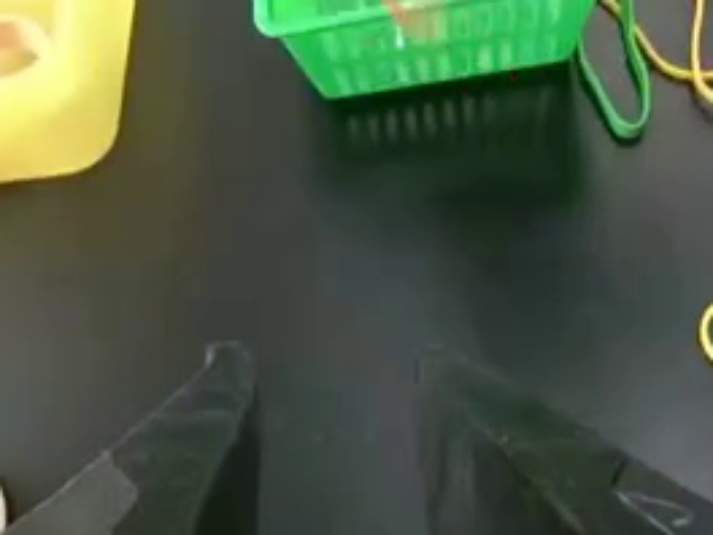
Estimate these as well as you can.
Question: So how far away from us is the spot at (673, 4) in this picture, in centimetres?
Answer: ~32.0 centimetres

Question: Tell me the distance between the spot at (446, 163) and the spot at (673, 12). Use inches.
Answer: ~3.9 inches

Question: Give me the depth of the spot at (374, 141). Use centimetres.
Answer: ~31.4 centimetres

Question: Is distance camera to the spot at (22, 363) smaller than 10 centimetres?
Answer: nope

